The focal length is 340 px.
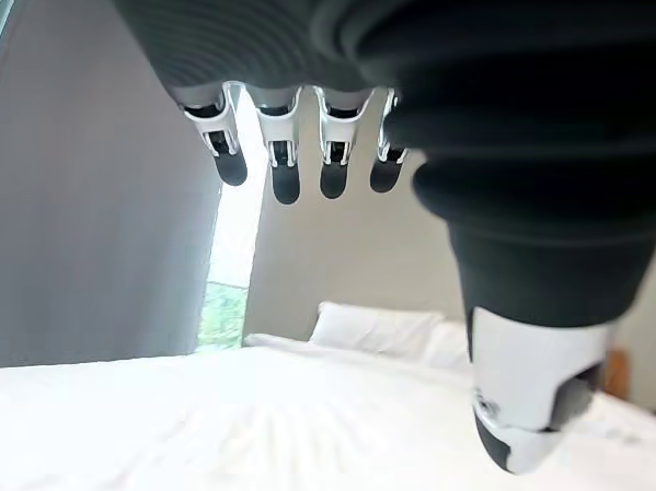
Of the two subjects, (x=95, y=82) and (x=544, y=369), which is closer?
(x=544, y=369)

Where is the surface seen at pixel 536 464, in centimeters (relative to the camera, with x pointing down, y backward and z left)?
(7.9, -12.2, -7.5)

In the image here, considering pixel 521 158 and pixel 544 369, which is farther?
pixel 544 369

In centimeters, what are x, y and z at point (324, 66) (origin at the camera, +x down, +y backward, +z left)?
(-3.8, -7.9, 0.1)

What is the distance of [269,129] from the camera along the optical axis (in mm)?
174

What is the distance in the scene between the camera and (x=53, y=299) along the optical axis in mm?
1040

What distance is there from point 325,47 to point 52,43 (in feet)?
4.267

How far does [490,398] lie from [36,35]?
4.408ft

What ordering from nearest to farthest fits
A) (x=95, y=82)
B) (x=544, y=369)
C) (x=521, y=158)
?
1. (x=521, y=158)
2. (x=544, y=369)
3. (x=95, y=82)

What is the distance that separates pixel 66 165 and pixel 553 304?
127.0 centimetres

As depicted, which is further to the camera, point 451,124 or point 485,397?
point 485,397

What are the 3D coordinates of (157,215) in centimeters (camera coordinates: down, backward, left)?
(-10.3, -127.5, 60.5)

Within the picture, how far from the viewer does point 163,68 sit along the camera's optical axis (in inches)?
3.52

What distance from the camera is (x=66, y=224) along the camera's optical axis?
1.049m

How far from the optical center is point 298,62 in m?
0.079

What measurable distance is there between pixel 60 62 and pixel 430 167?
130.5 centimetres

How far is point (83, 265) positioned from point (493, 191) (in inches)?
50.90

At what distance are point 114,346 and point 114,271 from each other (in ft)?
0.858

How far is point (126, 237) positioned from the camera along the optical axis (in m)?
1.193

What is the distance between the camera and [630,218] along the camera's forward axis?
5.7cm

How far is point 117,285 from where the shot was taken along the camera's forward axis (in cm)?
119.2

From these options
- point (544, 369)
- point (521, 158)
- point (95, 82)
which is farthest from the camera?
point (95, 82)

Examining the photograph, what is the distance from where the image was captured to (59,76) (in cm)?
101.7
